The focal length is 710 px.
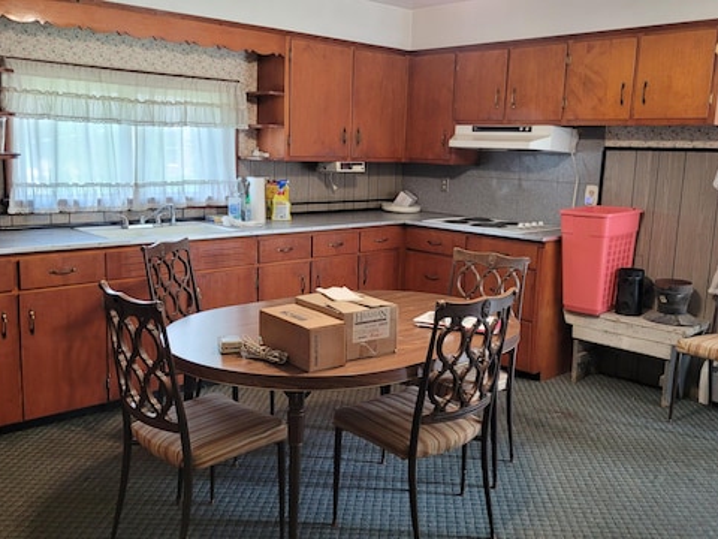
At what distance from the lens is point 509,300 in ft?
8.09

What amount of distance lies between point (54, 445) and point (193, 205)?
1.80 meters

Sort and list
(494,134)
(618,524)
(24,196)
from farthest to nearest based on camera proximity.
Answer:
(494,134), (24,196), (618,524)

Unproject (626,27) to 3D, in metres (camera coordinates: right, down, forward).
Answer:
(1.54, -1.39, 4.09)

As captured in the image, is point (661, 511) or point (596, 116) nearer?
point (661, 511)

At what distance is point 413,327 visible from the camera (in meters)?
2.80

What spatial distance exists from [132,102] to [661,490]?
3431mm

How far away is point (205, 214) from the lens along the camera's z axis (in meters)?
4.64

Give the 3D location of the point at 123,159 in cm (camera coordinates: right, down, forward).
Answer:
(-140, -65, 421)

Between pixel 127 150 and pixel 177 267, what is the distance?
90 cm

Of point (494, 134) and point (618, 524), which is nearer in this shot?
point (618, 524)

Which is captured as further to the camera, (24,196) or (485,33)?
(485,33)

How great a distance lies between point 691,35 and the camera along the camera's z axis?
383 centimetres

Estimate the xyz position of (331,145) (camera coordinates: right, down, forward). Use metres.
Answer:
(-0.19, -0.85, 4.90)

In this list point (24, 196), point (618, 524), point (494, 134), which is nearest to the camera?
point (618, 524)

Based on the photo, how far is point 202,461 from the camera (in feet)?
7.49

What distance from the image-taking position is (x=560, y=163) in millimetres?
4722

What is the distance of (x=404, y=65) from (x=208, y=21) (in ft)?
5.44

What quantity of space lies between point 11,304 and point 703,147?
12.4 ft

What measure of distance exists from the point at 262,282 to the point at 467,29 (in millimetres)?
2277

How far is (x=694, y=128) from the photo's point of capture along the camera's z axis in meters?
4.11

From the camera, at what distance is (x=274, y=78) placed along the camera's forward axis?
4.65 m

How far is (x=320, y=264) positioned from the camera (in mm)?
4535
